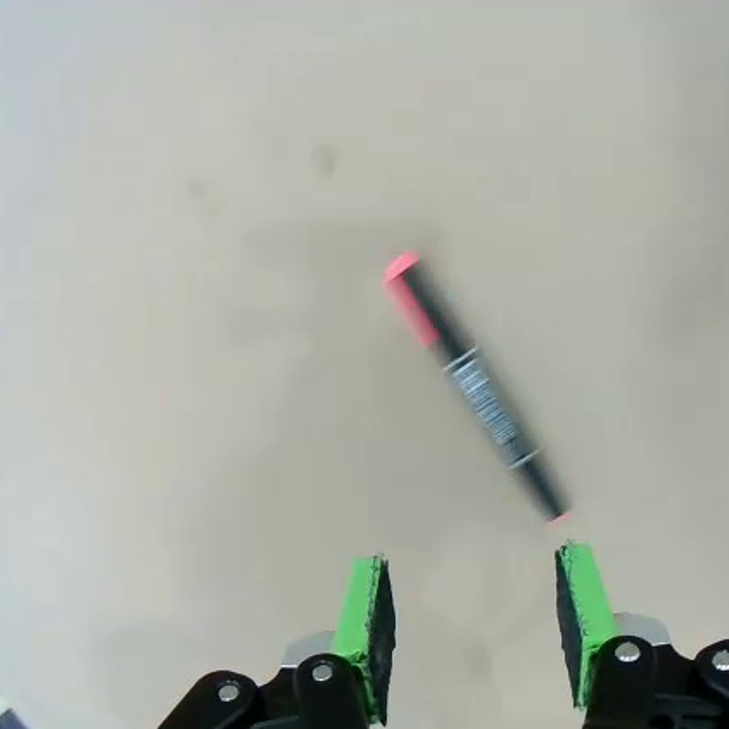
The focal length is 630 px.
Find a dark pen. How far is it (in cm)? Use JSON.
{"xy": [406, 282], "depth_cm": 24.9}
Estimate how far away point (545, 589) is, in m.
0.29
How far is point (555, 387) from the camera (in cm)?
26.7
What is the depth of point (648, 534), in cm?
28.5
